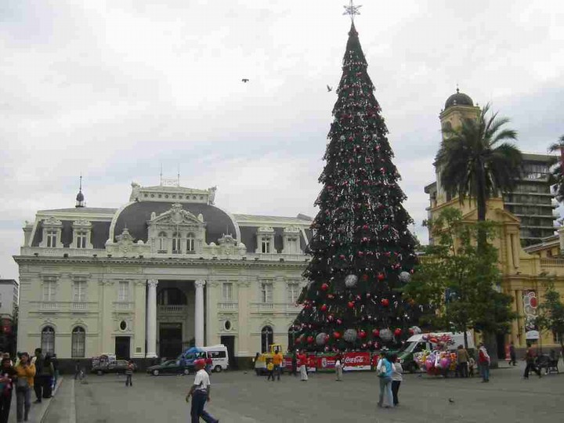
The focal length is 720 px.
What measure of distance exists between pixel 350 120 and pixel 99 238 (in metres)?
33.8

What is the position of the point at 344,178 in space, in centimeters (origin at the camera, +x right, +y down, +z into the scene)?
(376, -201, 4359)

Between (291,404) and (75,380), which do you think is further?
(75,380)

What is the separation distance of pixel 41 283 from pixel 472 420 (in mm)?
55950

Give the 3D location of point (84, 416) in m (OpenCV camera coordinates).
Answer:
(-5.82, 6.05, 21.34)

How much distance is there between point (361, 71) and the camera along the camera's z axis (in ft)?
152

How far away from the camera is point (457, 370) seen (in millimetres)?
34031

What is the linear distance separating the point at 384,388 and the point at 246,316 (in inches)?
1962

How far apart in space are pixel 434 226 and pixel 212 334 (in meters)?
35.1

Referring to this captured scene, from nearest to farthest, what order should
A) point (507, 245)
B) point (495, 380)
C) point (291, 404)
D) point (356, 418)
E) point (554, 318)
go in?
1. point (356, 418)
2. point (291, 404)
3. point (495, 380)
4. point (554, 318)
5. point (507, 245)

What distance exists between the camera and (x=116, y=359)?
64.4m

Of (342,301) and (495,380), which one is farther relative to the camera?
(342,301)

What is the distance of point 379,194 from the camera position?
4312 cm

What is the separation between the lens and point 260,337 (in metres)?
69.9

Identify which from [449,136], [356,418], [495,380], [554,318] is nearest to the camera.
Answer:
[356,418]

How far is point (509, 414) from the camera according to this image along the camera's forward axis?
57.6ft

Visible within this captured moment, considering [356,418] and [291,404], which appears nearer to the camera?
[356,418]

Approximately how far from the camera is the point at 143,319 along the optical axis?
67312 millimetres

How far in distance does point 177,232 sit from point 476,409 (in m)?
53.1

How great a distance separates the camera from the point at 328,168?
44.7 m

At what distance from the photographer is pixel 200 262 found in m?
68.9

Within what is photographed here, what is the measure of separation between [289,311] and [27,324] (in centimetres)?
2436

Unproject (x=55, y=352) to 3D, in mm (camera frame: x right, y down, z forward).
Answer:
(-20412, 12656, 65062)
